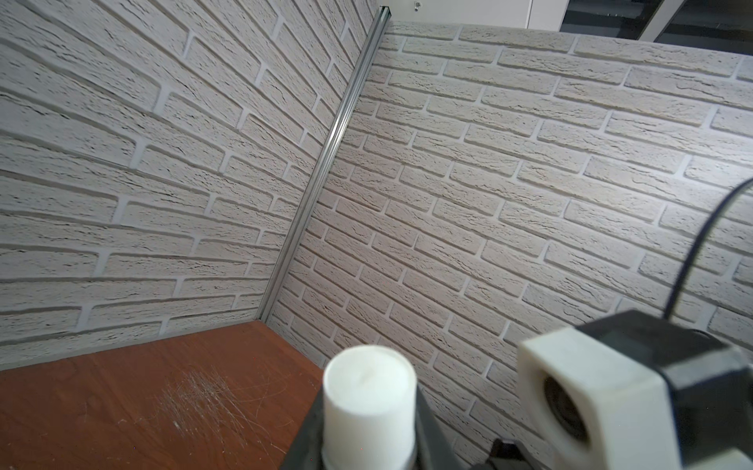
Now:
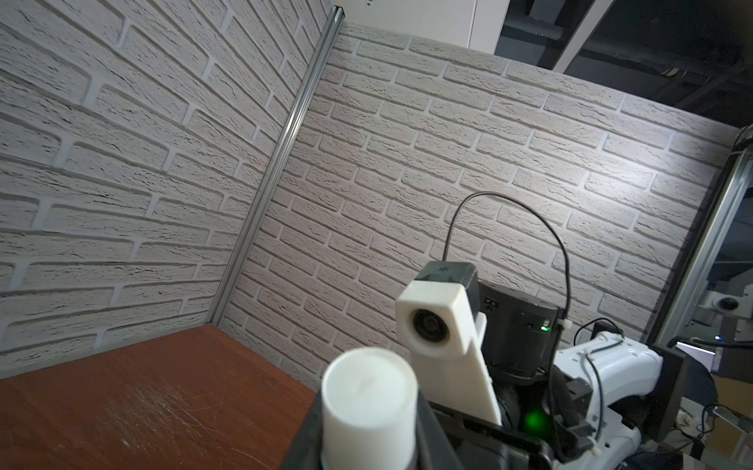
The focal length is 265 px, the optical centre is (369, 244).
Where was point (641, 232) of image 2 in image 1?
out of view
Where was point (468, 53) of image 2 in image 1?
[526, 33]
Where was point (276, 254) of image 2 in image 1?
[320, 254]
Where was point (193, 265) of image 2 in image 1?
[245, 263]
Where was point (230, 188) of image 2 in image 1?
[279, 189]
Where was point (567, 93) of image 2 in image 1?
[657, 64]
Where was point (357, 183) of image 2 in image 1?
[402, 182]
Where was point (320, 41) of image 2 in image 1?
[366, 42]
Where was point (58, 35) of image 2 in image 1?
[135, 49]
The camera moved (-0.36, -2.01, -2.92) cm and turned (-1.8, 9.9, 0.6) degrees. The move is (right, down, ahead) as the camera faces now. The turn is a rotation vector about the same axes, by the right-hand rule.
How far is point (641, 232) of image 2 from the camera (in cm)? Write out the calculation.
Same point in image 1: out of view, so can't triangulate
Depth by eye ≈ 60.5 cm
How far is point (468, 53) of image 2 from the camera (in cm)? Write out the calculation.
Same point in image 1: (526, 33)
Lens distortion: small, but non-square pixels can throw off triangulation
Depth by eye ≈ 70.0 cm
